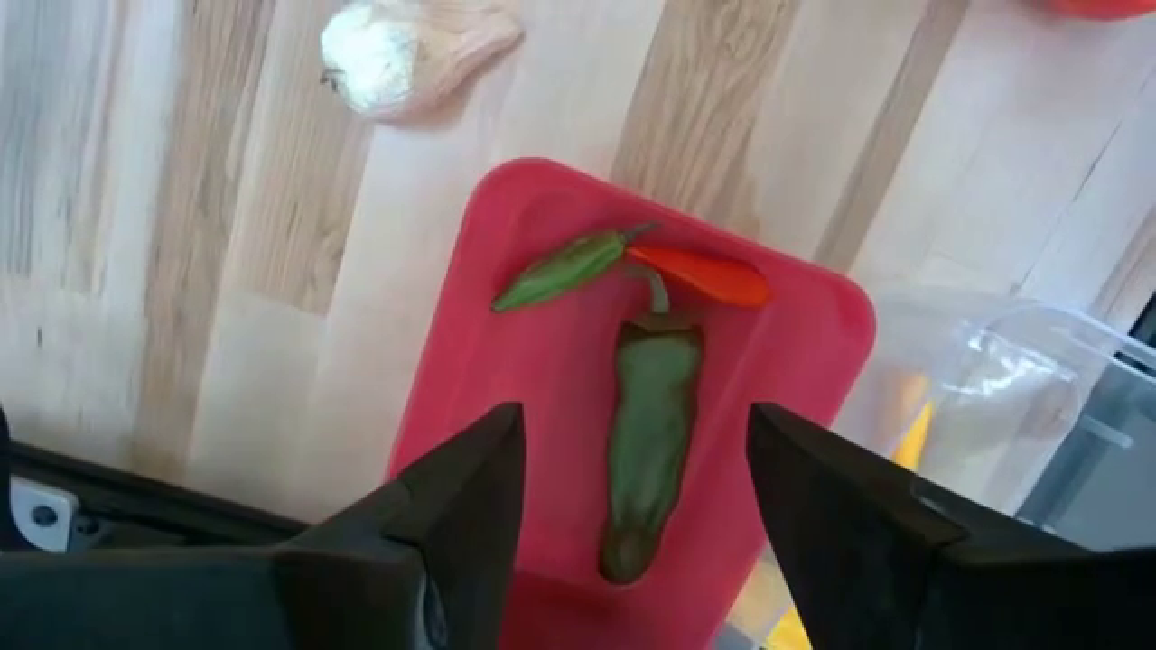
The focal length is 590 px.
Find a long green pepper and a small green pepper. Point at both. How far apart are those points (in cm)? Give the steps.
Long green pepper: at (645, 436), depth ~ 21.5 cm
Small green pepper: at (564, 268), depth ~ 21.9 cm
Gap across the image ~ 6.9 cm
Depth gap = 21.9 - 21.5 = 0.4 cm
Total distance = sqrt(gap across the image**2 + depth gap**2) = sqrt(6.9**2 + 0.4**2) = 6.9 cm
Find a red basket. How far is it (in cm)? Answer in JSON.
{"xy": [524, 343], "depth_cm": 24.0}
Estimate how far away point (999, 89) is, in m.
0.218
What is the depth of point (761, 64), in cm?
21.4
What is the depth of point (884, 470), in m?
0.077
